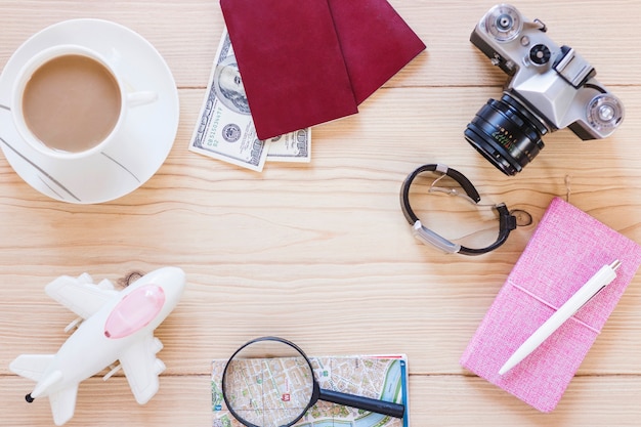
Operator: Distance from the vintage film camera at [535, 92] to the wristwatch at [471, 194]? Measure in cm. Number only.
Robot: 10.4
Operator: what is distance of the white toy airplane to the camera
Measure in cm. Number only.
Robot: 78.2
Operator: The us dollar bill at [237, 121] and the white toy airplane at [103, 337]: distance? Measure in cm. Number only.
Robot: 21.0
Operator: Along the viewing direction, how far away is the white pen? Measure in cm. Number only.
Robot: 81.7
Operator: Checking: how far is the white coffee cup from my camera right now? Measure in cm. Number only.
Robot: 78.3
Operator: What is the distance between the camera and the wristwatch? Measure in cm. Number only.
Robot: 83.7
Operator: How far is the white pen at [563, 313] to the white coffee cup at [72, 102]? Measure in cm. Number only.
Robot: 43.0
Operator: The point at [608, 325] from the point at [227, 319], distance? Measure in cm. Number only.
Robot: 32.2
